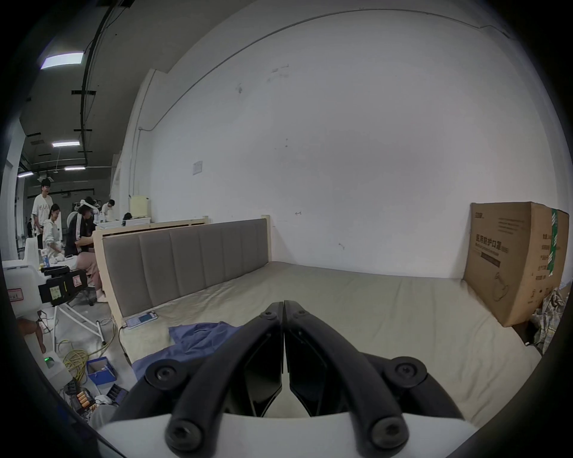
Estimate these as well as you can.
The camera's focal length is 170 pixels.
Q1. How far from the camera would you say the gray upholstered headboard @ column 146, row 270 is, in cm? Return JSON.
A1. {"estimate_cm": 55.9}

